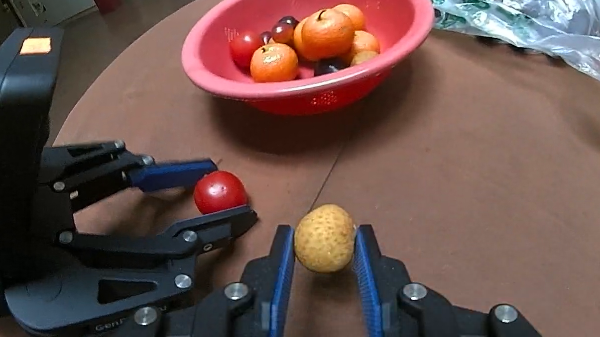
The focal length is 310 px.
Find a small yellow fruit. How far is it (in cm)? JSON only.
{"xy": [326, 230], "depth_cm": 11.3}
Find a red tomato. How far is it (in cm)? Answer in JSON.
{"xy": [218, 190], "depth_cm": 16.7}
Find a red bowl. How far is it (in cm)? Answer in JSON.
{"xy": [398, 11], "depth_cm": 22.6}
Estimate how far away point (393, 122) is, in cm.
20.7
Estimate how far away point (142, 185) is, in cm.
16.1
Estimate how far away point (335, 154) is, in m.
0.20
